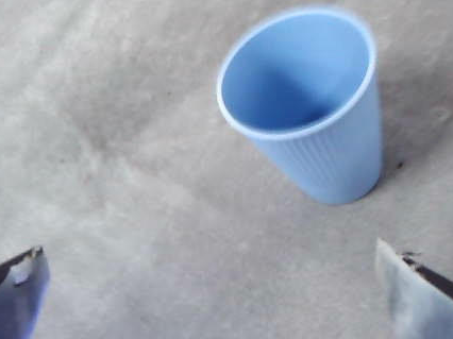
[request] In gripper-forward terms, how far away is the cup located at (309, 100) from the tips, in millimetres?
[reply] around 195 millimetres
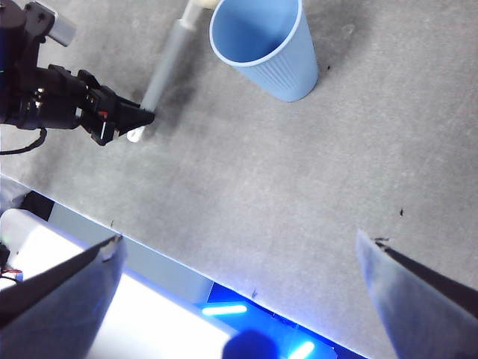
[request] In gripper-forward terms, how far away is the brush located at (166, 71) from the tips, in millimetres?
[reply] around 354 millimetres
